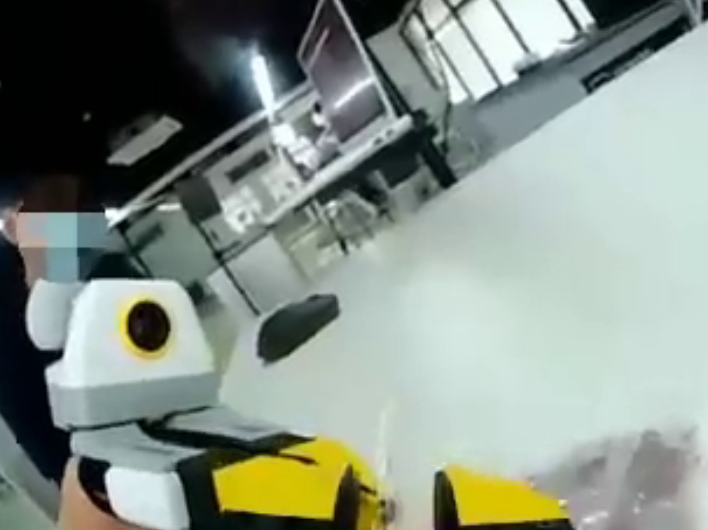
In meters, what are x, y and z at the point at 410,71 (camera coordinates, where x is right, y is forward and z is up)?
(0.607, 5.122, 2.138)

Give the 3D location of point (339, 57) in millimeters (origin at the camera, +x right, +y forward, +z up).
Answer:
(-26, 779, 349)

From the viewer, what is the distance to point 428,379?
0.276 meters

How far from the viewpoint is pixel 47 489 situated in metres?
0.855

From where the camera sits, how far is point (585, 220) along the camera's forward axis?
33.8 cm

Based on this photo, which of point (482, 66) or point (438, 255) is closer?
point (438, 255)

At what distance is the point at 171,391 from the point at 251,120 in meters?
5.402

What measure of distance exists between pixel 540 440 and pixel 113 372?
166 mm

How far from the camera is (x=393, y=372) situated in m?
0.310

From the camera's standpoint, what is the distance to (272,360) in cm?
49.1

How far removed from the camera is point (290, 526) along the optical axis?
8.4 centimetres

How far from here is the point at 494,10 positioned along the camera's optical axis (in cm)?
450.1

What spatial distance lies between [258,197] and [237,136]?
732 mm

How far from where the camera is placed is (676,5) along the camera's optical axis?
206.8cm

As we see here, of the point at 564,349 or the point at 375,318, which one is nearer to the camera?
the point at 564,349

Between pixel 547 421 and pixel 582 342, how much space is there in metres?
0.052

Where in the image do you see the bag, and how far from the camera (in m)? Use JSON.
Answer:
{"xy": [627, 479], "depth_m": 0.128}

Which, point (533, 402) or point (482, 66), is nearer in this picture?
point (533, 402)
